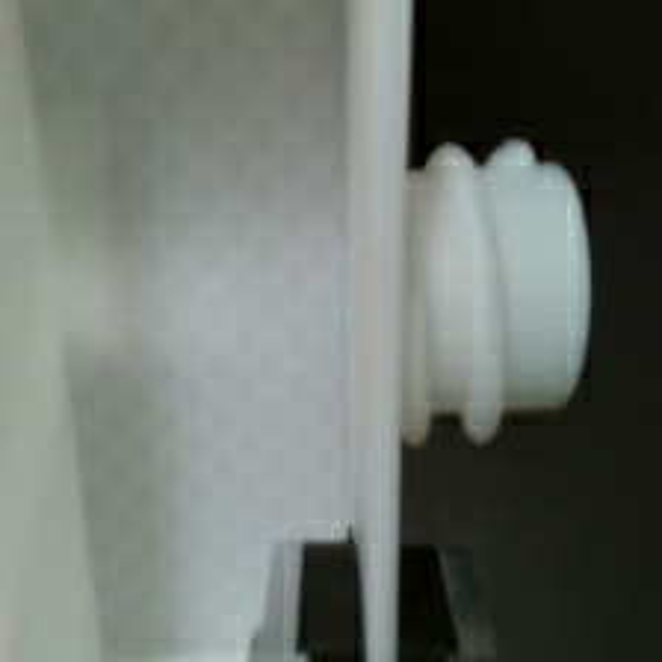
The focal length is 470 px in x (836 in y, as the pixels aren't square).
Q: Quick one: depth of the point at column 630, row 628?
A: 4.9 inches
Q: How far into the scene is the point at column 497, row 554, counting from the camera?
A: 4.7 inches
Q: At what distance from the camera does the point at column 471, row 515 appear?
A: 4.6 inches
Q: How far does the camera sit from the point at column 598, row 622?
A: 4.9 inches
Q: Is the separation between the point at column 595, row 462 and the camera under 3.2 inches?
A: no
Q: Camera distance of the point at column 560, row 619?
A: 4.9 inches
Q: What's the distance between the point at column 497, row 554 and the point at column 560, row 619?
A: 0.8 inches
